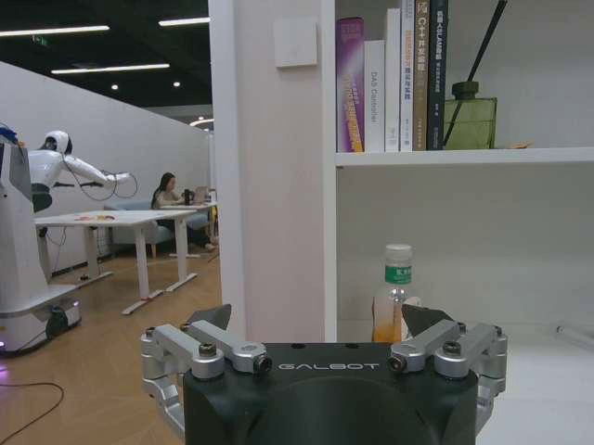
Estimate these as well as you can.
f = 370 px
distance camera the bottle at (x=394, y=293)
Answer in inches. The bottle at (x=394, y=293) sits about 22.0 inches away.
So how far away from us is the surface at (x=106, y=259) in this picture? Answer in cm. It's 490.1 centimetres away.
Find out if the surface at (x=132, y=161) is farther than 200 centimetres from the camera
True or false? true
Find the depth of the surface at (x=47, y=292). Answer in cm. Roughly 249.5 centimetres.
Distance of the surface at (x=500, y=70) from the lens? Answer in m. Somewhere near 0.693 metres.
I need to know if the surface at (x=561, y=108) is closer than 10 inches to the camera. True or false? false
